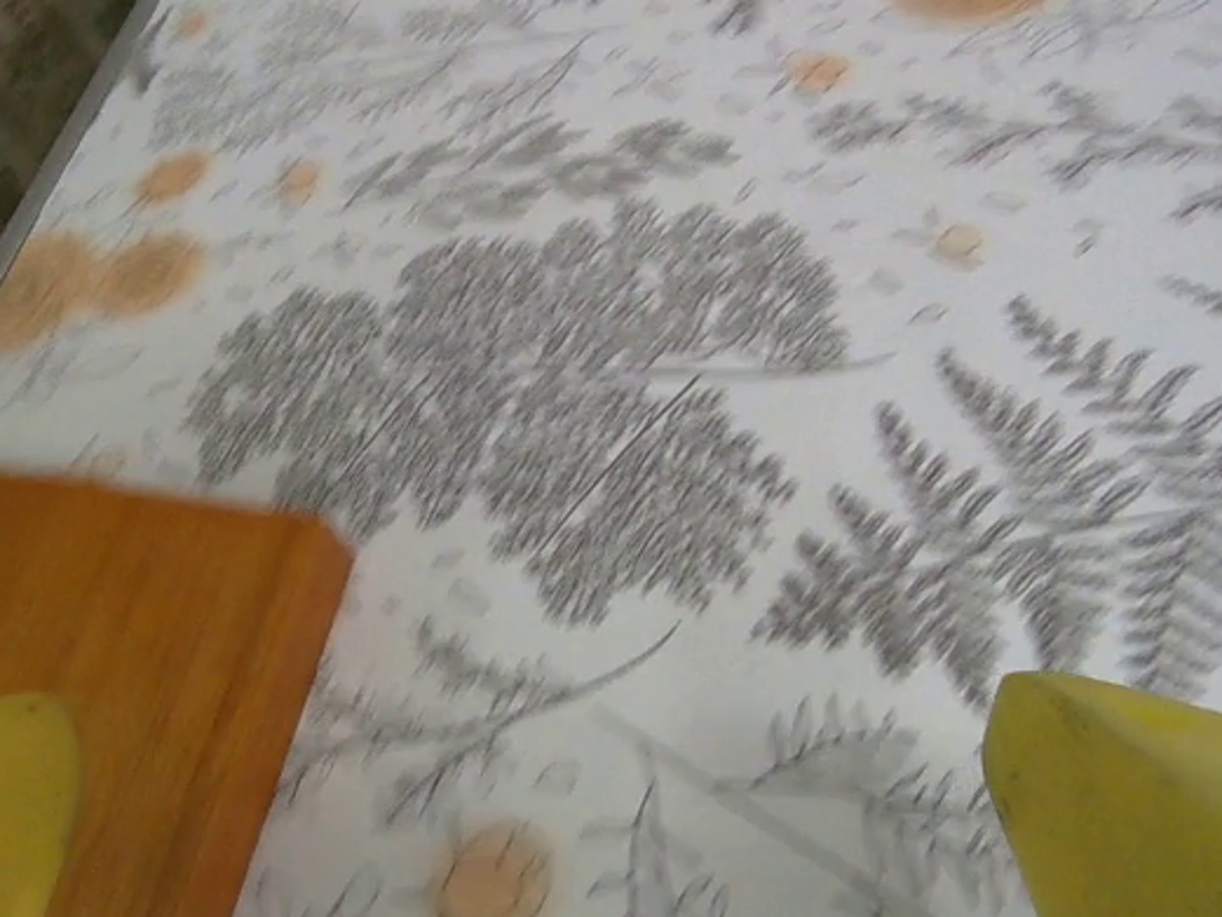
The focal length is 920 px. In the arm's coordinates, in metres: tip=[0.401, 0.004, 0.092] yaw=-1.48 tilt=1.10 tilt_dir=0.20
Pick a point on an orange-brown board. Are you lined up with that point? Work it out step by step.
Orange-brown board: at (172, 617)
Spot straight below the gripper: (625, 858)
Offset right in the image ≈ -0.083 m
Offset up in the image ≈ 0.044 m
Image right, in the arm's axes = (cos(yaw), sin(yaw)) = (cos(-1.48), sin(-1.48)) = (0.091, -0.996)
Image up, in the arm's axes = (-sin(yaw), cos(yaw)) = (0.996, 0.091)
Move = offset right * image right + offset up * image up = -0.083 * (0.091, -0.996) + 0.044 * (0.996, 0.091) = (0.036, 0.087) m
Target = tip + move = (0.401, 0.004) + (0.036, 0.087) = (0.437, 0.091) m
Distance to move = sqrt(0.036^2 + 0.087^2) = 0.094 m
Lined up (within 0.02 m)? 0.094 >= 0.02, so no
